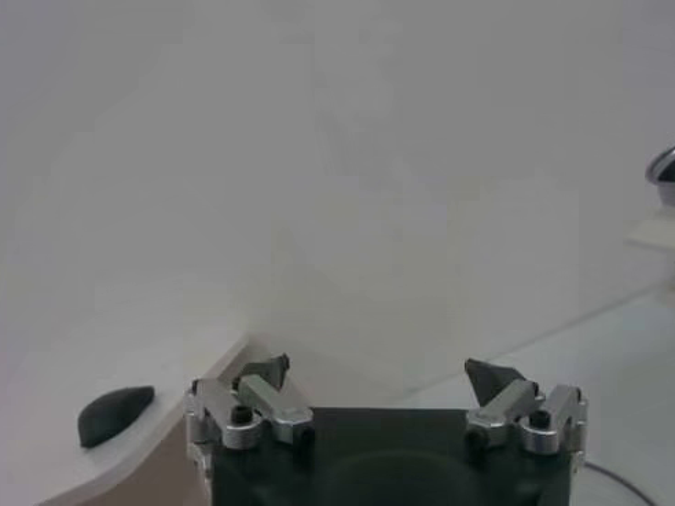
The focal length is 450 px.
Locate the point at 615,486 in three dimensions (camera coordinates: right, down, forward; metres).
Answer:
(0.237, 0.198, 0.369)

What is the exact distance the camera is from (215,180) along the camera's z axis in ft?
2.148

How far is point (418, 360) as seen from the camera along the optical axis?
2.264ft

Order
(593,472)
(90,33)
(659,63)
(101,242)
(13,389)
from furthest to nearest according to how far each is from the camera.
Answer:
(13,389) → (101,242) → (90,33) → (659,63) → (593,472)

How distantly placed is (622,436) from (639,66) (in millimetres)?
452

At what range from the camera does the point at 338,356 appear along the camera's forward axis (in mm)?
706

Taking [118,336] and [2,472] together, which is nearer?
[2,472]

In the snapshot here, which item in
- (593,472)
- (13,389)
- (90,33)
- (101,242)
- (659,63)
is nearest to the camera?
(593,472)

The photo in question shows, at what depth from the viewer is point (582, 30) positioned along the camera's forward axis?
553 mm

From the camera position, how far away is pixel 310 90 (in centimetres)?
60.8

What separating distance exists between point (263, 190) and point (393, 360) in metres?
0.323

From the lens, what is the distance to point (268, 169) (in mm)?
642

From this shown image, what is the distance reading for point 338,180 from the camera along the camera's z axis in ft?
2.085

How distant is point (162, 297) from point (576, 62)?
674mm

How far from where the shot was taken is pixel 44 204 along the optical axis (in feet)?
2.247

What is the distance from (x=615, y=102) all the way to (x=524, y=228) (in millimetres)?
198

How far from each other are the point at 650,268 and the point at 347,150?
457mm

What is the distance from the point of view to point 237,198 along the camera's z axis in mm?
658

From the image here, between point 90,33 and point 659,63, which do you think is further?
point 90,33

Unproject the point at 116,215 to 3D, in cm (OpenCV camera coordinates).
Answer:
(-32.7, -5.6, 68.4)

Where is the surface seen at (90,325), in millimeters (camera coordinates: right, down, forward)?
(-394, 115, 739)

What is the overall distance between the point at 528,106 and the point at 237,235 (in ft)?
1.449

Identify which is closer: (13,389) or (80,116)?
(80,116)
